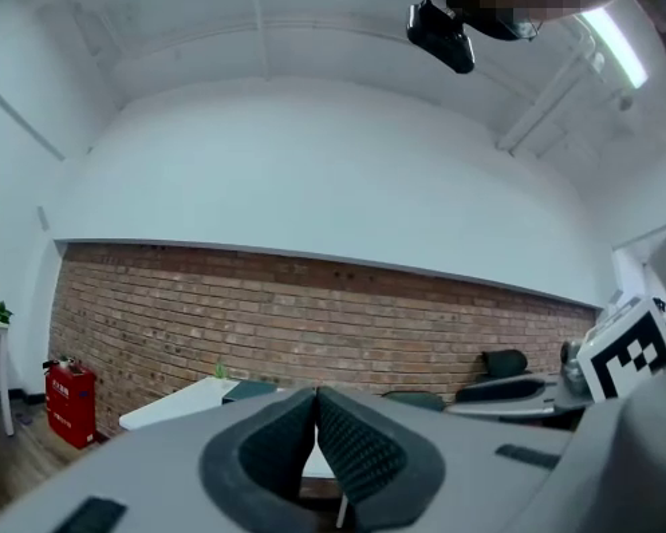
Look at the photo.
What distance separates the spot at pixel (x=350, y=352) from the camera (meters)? Depth: 0.951 meters.
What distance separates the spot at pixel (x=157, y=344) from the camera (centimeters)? I'd say 81.5 centimeters.
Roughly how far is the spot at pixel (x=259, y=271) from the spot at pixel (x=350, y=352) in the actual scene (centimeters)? Somewhere around 63.5 centimeters.
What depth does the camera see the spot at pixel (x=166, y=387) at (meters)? Roughly 0.750 meters from the viewpoint.
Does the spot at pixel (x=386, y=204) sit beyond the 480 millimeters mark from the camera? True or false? true
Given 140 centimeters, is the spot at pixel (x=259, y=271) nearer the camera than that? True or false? true
